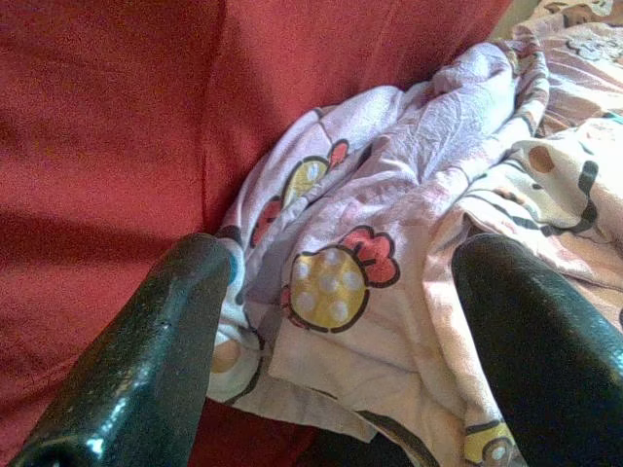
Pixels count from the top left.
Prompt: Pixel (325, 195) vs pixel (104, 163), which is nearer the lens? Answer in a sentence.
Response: Out of pixel (325, 195) and pixel (104, 163), closest to the camera is pixel (104, 163).

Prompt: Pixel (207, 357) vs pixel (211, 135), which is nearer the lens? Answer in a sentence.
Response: Out of pixel (207, 357) and pixel (211, 135), closest to the camera is pixel (207, 357).

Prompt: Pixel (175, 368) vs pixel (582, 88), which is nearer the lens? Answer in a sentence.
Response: Out of pixel (175, 368) and pixel (582, 88), closest to the camera is pixel (175, 368).

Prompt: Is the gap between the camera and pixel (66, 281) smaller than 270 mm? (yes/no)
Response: yes

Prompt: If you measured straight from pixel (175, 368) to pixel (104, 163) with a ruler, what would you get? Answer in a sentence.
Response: Between pixel (175, 368) and pixel (104, 163), the distance is 138 mm.

